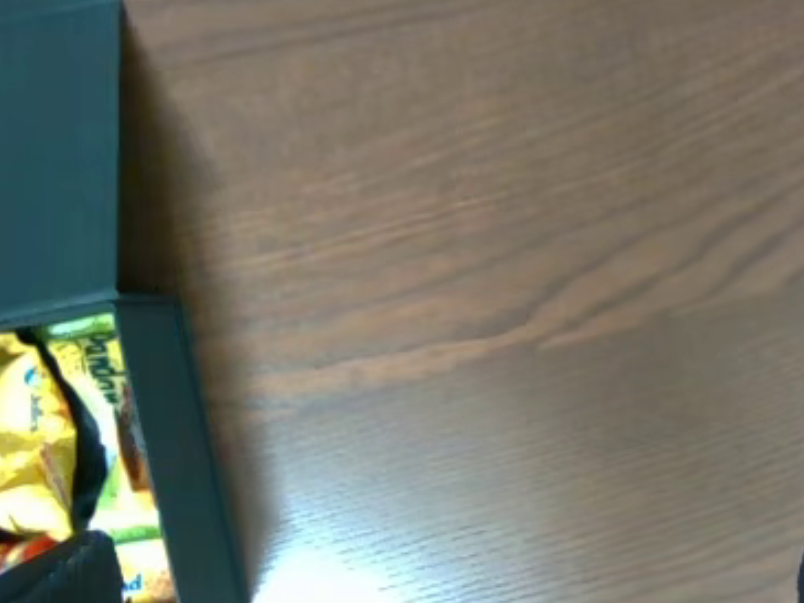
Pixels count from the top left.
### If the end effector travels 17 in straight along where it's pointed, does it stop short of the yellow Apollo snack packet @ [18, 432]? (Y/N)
N

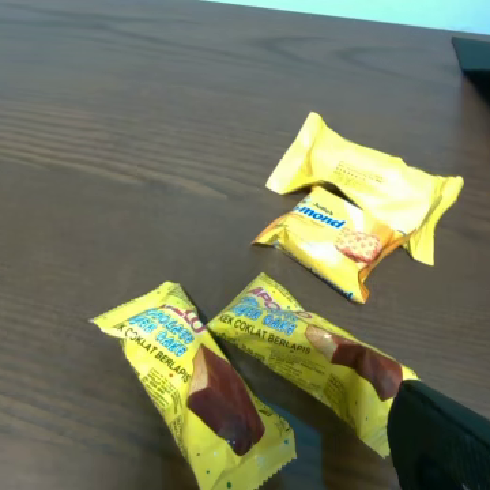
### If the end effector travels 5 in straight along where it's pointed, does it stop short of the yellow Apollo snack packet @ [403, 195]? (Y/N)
Y

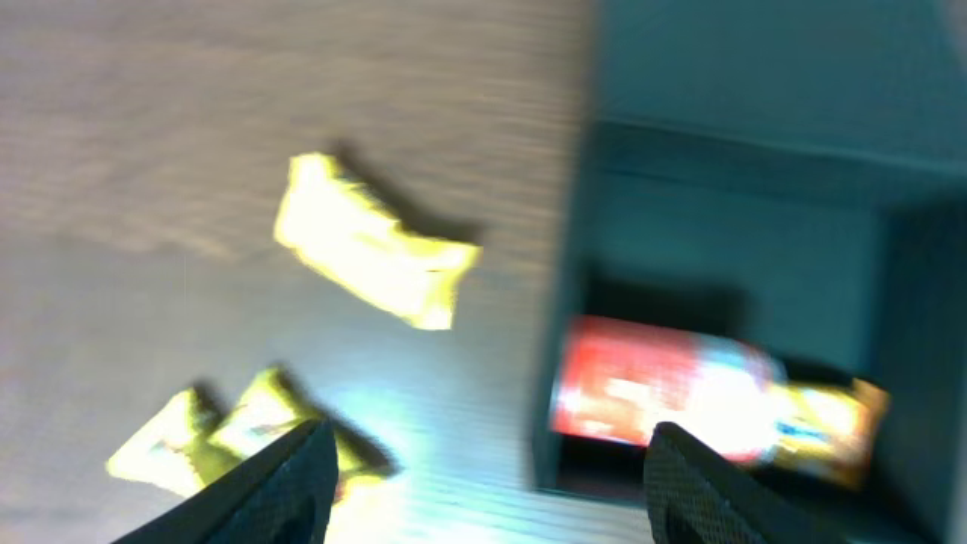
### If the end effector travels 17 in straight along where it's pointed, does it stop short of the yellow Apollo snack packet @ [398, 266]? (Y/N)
N

